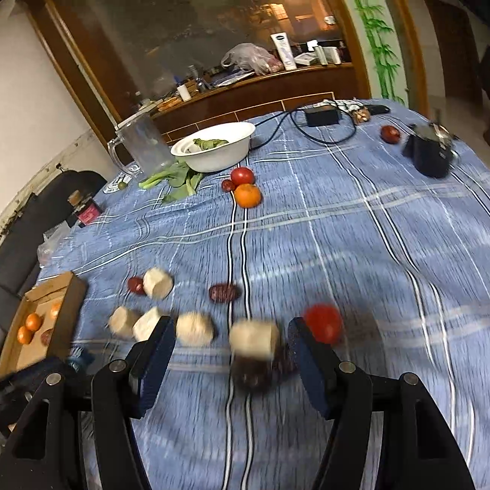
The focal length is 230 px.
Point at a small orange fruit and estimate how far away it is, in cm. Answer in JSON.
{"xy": [247, 194], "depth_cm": 26.9}
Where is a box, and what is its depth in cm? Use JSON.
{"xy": [67, 288], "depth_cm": 27.0}
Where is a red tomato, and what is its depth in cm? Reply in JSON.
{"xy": [323, 319], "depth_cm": 13.8}
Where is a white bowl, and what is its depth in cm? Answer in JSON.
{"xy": [222, 157], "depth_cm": 34.2}
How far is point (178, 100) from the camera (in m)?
0.861
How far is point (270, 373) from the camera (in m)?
0.139
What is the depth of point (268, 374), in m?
0.138
